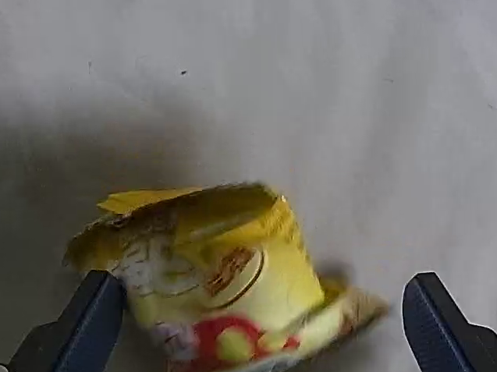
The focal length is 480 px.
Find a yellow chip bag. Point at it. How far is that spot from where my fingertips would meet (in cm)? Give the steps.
Where the fingertips would meet: pixel (263, 285), depth ≈ 12.9 cm
Yellow chip bag: pixel (223, 286), depth ≈ 10.9 cm
Forward = object depth - fingertip depth = 10.9 - 12.9 = -2.0 cm
Right of the fingertips ≈ -1.0 cm
Down from the fingertips ≈ -0.5 cm
Distance = √(forward² + right² + down²) = √((-2.0)² + (-1.0)² + (-0.5)²) = 2.3 cm
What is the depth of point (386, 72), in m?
0.140
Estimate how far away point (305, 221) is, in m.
0.141
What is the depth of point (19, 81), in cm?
12.9
